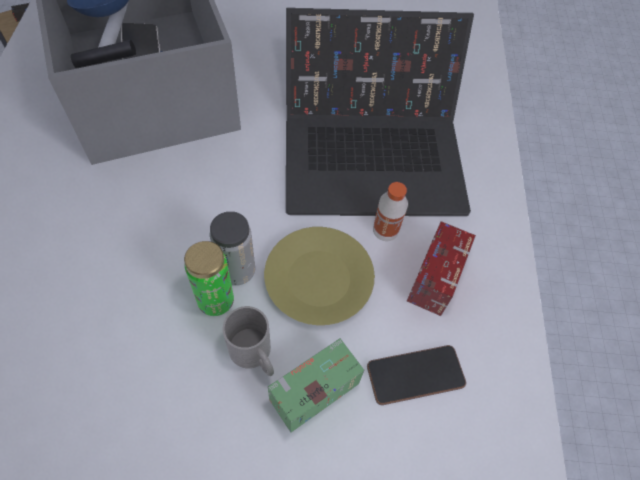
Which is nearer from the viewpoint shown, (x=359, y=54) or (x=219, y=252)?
(x=219, y=252)

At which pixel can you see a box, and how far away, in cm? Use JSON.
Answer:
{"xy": [315, 384], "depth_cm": 78.2}

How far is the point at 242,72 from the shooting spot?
1204 millimetres

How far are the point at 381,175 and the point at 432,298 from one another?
0.29m

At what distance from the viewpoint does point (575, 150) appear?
238.6cm

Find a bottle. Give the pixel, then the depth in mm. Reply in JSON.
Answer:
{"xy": [390, 212], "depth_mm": 921}

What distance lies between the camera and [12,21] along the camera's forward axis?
2.21 meters

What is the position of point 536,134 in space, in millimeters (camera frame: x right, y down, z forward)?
(967, -471, 2423)

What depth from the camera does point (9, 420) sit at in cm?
80.8

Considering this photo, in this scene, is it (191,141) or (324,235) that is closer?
(324,235)

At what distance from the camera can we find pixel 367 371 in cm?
87.2

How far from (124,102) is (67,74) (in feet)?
0.35

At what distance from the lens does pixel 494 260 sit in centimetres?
98.9

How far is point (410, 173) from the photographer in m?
1.07

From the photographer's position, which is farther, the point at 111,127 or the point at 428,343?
the point at 111,127

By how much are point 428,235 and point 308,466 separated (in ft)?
1.50

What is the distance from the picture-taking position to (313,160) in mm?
1070

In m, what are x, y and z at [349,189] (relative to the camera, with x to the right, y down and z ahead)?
(0.057, -0.097, 1.040)

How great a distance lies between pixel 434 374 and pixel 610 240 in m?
1.62
